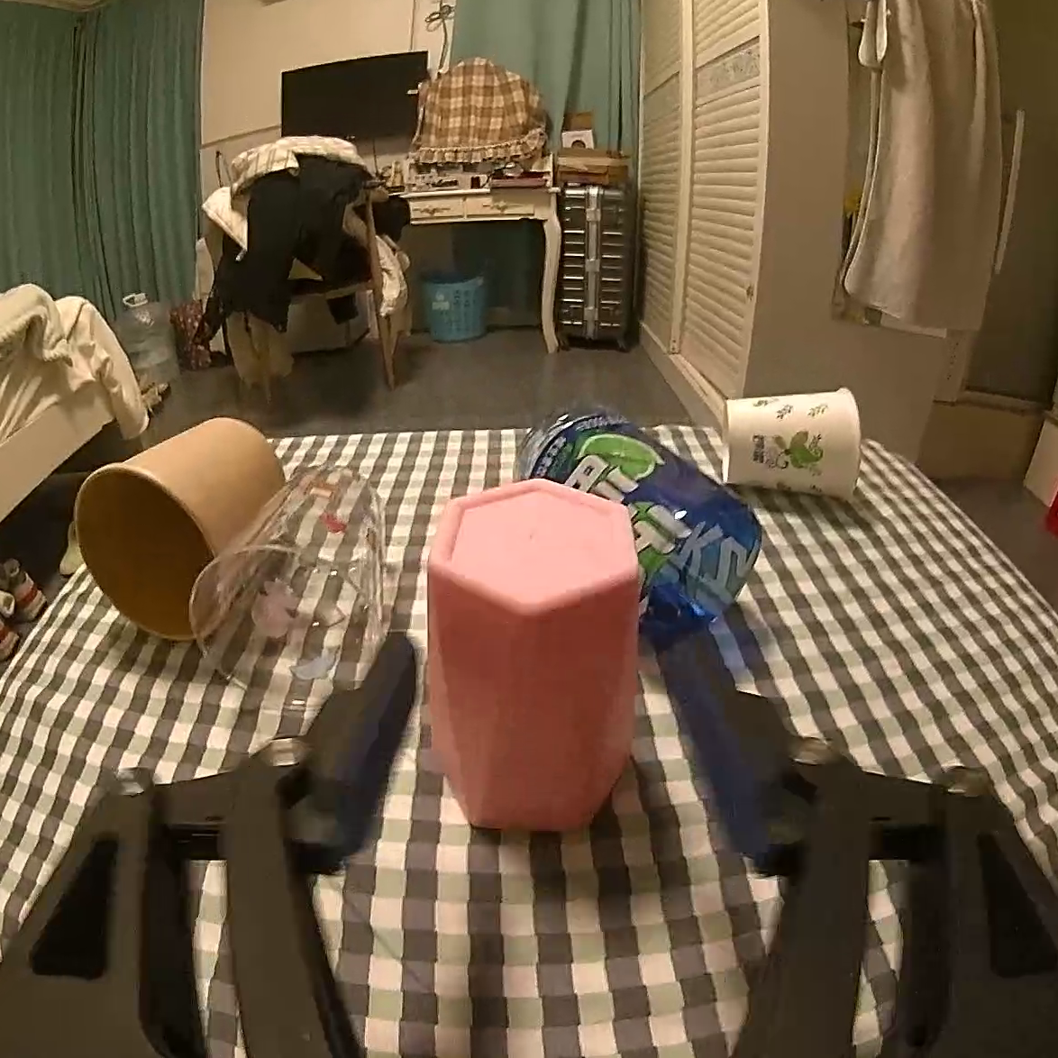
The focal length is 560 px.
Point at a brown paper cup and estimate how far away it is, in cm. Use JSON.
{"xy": [152, 518], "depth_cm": 23.5}
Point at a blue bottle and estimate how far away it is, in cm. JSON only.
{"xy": [698, 539], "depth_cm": 19.7}
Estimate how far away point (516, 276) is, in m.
2.45
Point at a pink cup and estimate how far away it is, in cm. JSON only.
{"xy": [533, 563], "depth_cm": 11.6}
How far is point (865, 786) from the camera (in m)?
0.07
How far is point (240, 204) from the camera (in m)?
1.30
